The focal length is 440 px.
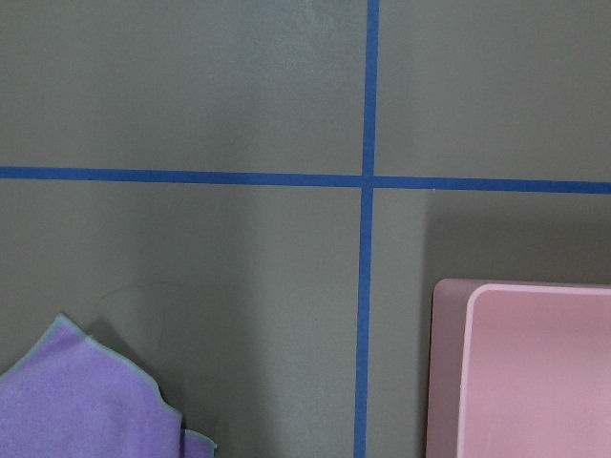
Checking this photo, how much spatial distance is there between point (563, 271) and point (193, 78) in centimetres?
35.0

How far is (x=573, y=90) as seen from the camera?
1.211ft

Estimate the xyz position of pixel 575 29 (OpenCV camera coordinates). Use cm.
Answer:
(22.5, -16.7, 36.9)

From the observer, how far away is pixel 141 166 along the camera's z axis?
36.9 cm

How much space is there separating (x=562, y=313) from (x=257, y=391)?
264 mm

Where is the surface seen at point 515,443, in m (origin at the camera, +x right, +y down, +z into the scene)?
(0.175, 0.181, 0.369)

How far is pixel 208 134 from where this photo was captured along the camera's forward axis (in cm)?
36.8

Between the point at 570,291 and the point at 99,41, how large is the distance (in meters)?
0.398

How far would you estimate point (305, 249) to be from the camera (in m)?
0.370

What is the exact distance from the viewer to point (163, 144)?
0.368 metres

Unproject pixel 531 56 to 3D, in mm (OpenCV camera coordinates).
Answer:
(188, -143, 369)

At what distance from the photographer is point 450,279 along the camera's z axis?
35.7 centimetres

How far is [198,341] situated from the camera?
371mm

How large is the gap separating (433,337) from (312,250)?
12.2 cm

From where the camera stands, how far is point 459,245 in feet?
1.215

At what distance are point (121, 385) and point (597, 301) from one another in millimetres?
398

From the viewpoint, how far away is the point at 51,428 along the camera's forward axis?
1.116 feet

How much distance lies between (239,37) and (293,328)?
248 mm
